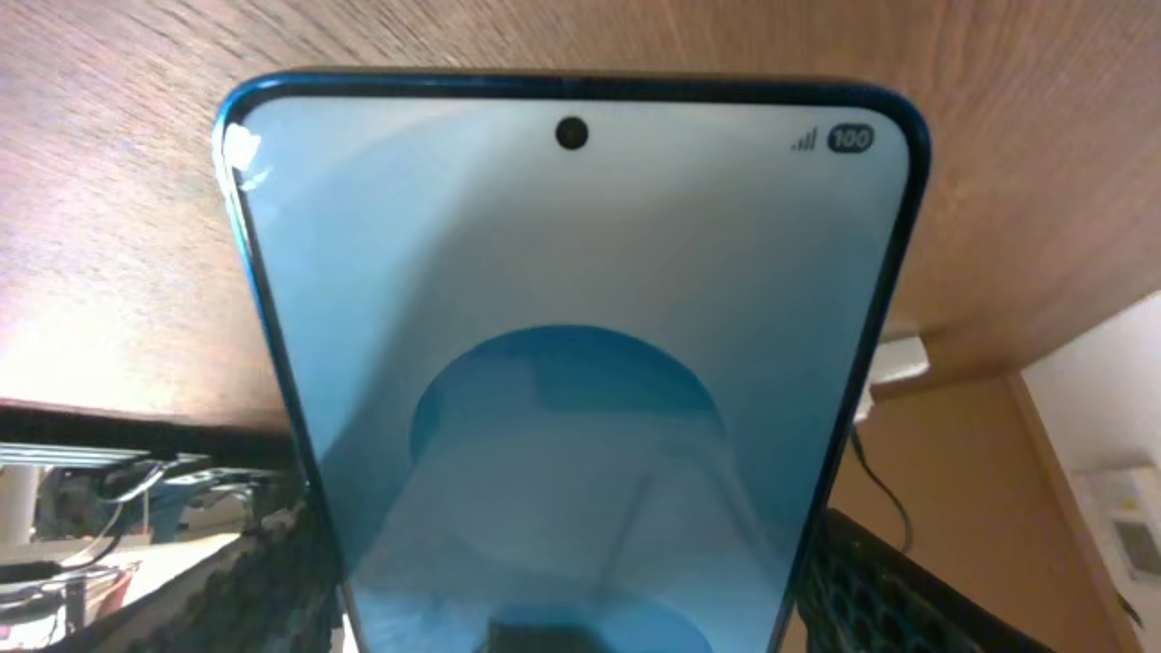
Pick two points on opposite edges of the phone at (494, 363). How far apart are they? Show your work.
True span ~ 7.4 cm
Opposite edges: (274, 359), (865, 370)
Span in the image = sqrt((865 - 274)**2 + (370 - 359)**2) = 591 px
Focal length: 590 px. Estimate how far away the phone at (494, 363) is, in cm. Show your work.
Distance = focal length * true span / span in the image = 590 * 7.4 / 591 = 7.4 cm
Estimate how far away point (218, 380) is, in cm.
35.1
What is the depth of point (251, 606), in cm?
6.8
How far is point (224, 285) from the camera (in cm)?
24.1
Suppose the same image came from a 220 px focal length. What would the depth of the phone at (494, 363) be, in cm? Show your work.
Distance = focal length * true span / span in the image = 220 * 7.4 / 591 = 2.8 cm
